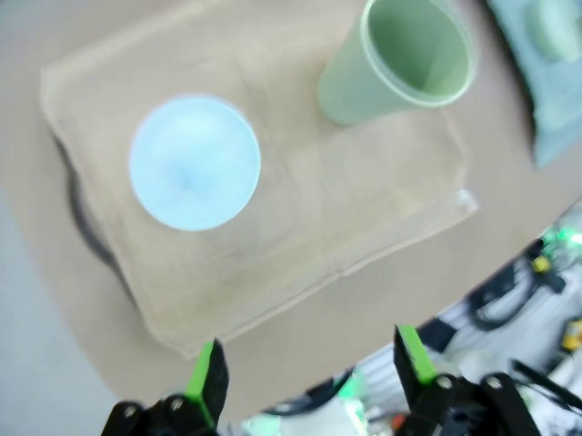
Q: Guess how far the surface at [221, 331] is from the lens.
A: Roughly 35 centimeters.
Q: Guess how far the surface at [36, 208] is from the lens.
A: Roughly 28 centimeters.
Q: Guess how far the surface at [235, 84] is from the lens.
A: Roughly 31 centimeters.
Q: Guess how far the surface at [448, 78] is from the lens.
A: Roughly 21 centimeters.
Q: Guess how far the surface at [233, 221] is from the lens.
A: Roughly 33 centimeters.
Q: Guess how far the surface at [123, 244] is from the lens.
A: Roughly 31 centimeters.
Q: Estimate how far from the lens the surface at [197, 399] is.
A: Roughly 9 centimeters.
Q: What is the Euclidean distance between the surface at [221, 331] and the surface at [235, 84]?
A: Roughly 26 centimeters.
